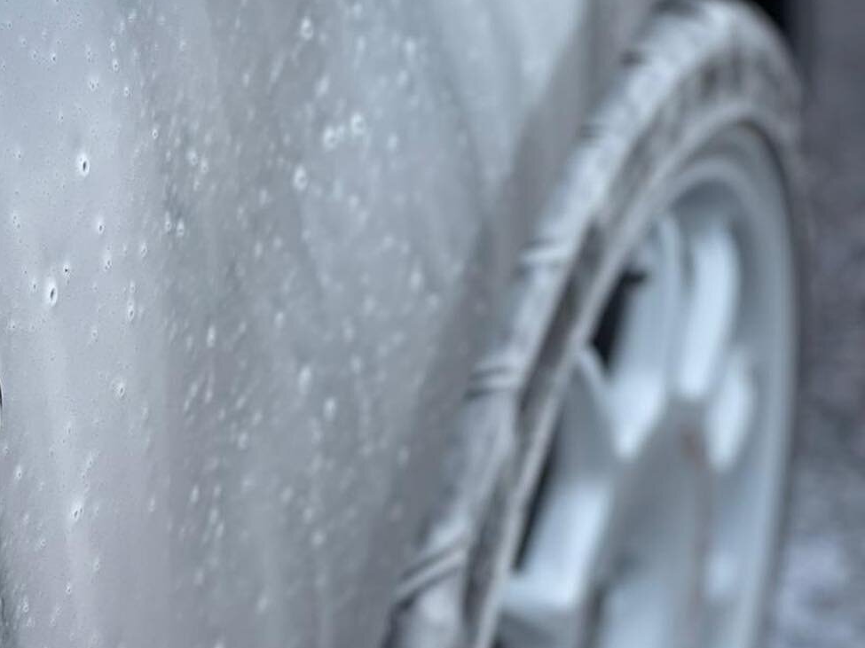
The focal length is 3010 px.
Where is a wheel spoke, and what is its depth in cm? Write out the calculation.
Position in the image: (649, 337)
Endpoints: (627, 451), (669, 215)
Span in the image = √((669 - 627)² + (451 - 215)²) = 240 px
Physical span ≈ 9.2 cm
Distance from the camera = focal length · physical span / span in the image = 3010 · 9.2 / 240 = 115.4 cm
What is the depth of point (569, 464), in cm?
110.9
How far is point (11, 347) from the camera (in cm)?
76.2
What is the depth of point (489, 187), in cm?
92.7
